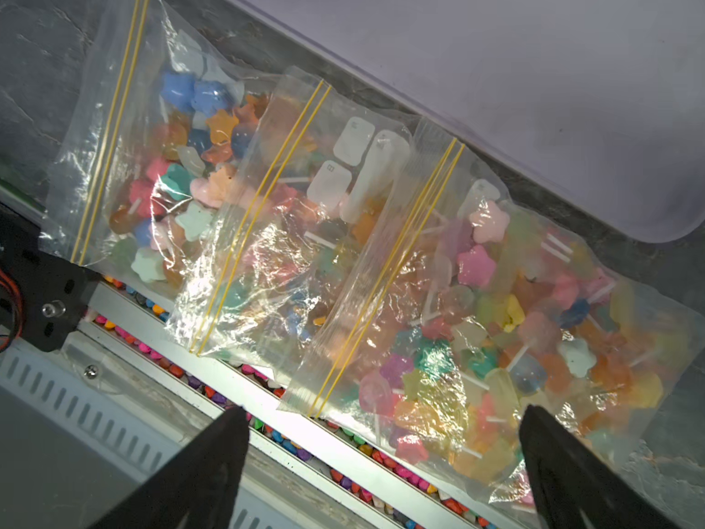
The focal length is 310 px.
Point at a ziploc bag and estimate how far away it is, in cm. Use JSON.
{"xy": [326, 157], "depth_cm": 18.8}
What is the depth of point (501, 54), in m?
0.202
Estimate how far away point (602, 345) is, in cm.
18.8
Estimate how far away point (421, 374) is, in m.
0.190
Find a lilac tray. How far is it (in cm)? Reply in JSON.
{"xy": [616, 89], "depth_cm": 19.9}
